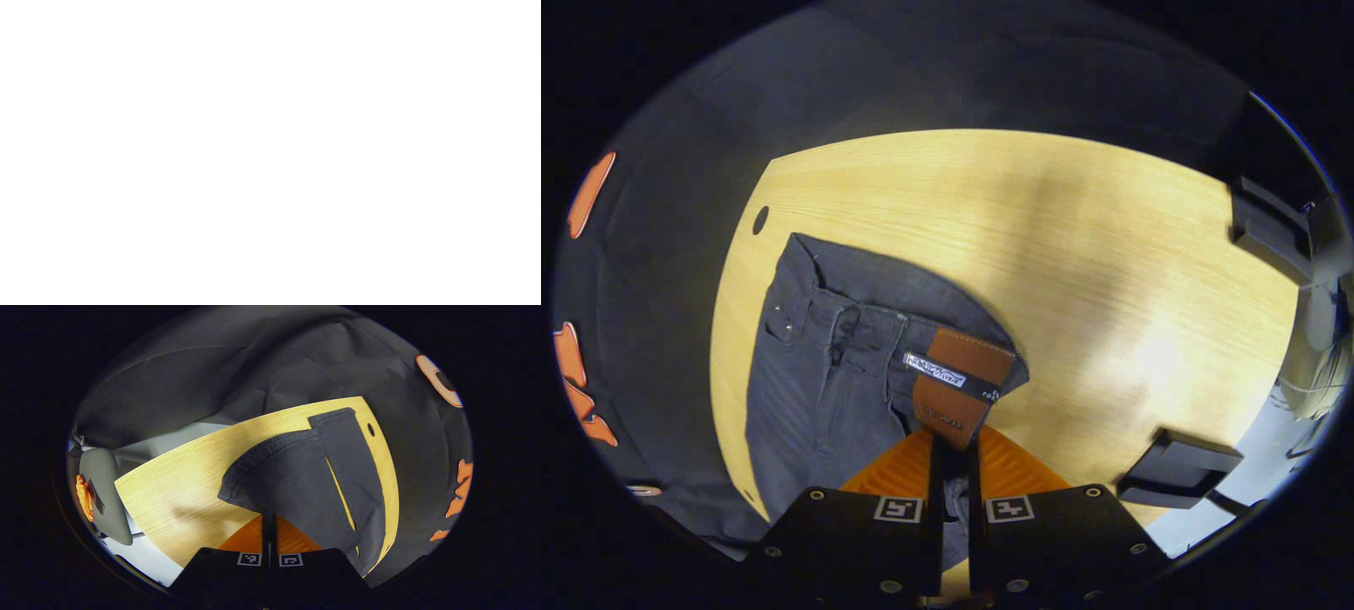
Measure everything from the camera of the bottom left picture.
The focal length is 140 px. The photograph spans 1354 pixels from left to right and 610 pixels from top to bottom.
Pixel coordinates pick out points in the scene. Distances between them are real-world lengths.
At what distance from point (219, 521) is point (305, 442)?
182 mm

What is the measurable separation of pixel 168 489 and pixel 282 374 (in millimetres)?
727

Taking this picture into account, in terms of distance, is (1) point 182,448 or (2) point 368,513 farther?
(2) point 368,513

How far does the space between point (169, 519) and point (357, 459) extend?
1.231 ft

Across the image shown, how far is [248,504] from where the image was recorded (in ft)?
0.505

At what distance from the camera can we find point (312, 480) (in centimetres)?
20.1

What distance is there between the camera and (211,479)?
14.6 cm

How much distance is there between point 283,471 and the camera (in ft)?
0.603

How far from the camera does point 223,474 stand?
154 millimetres

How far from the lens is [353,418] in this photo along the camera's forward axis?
316 millimetres

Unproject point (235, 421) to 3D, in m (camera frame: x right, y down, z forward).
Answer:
(-0.254, -0.326, 0.945)

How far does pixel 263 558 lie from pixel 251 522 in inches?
2.33

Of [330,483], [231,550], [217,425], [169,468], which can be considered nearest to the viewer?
[231,550]

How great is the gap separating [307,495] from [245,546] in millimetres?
137

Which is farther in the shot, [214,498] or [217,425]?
[217,425]

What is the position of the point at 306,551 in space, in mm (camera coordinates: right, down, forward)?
(24, 69, 68)

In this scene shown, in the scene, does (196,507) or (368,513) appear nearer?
(196,507)

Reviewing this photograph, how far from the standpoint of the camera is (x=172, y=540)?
0.350 feet

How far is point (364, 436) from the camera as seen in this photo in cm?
32.6

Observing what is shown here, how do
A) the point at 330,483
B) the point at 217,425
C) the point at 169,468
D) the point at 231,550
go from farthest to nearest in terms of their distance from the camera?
the point at 217,425, the point at 330,483, the point at 169,468, the point at 231,550

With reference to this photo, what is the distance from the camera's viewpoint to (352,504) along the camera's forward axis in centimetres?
23.2

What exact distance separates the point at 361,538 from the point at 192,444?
1.336 feet

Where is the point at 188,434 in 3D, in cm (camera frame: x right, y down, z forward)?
(-60.1, -21.2, 85.8)
